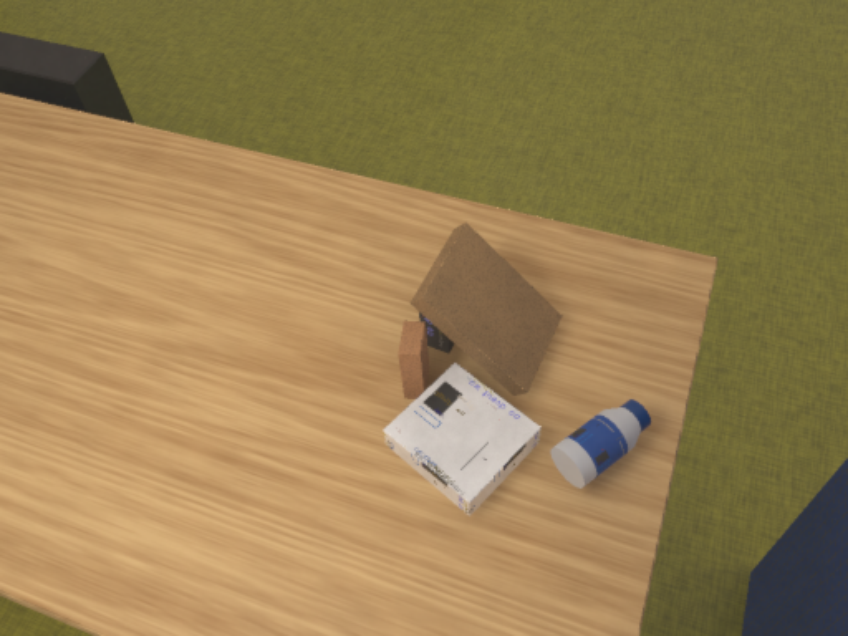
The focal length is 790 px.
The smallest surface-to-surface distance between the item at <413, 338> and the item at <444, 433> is 0.6 cm.
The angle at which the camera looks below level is 54°.
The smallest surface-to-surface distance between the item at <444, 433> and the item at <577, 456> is 1.9 cm.
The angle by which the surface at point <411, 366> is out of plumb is 0°.
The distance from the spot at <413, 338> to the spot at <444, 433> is 9.1 cm.
